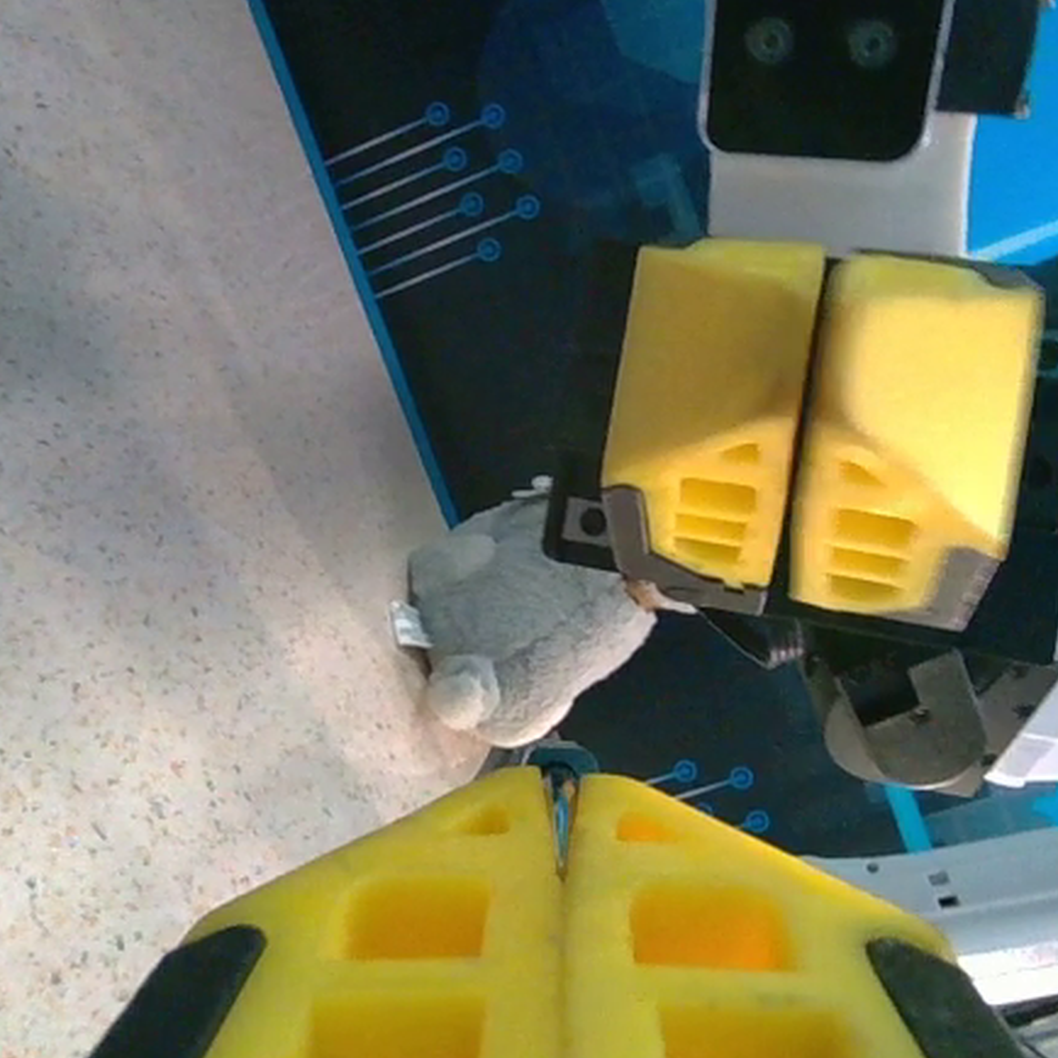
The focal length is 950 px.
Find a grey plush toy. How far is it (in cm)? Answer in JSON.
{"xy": [513, 635], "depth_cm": 52.1}
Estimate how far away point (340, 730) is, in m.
0.41
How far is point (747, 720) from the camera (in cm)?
71.3
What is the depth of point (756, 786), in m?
0.71
